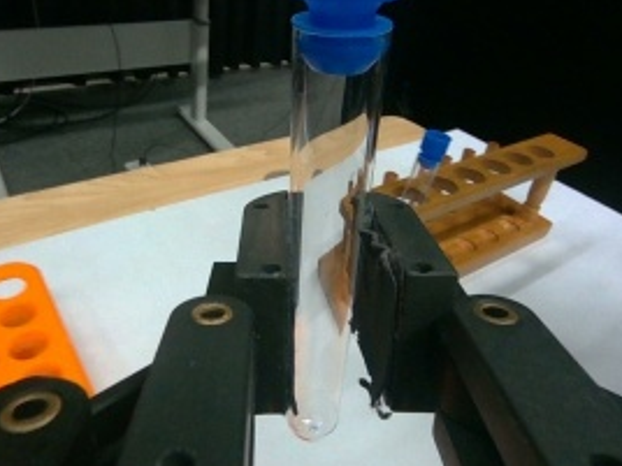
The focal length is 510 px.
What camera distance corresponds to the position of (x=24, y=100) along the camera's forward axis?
6.053 feet

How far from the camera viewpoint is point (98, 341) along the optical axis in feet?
0.969

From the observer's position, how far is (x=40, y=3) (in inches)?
65.68

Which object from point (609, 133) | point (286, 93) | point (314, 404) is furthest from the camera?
point (286, 93)

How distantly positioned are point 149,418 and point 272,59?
264.9 cm

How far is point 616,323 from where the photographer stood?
0.383 metres

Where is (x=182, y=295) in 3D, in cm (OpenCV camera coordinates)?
(-8.7, 4.2, 33.6)

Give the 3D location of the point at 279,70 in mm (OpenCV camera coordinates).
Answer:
(-164, -840, 2576)

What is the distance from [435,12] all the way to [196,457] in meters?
1.437

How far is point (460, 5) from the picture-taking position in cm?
124.5

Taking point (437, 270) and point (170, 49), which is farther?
point (170, 49)

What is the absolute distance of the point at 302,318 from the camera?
8.4cm

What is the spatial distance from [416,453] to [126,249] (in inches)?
9.31

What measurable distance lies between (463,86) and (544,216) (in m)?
0.892

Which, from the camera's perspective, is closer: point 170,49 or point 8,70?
point 8,70

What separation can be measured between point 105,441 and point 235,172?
46.6cm

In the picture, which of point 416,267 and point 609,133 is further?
point 609,133

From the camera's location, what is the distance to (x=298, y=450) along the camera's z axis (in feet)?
0.861

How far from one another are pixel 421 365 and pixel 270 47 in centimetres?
259.4

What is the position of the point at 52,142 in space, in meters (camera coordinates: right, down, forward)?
(-0.900, -0.315, 1.682)

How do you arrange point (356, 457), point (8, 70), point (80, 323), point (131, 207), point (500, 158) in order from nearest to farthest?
point (356, 457) < point (80, 323) < point (500, 158) < point (131, 207) < point (8, 70)

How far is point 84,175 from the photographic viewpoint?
5.090 ft

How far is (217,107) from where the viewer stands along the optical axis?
209.8 cm
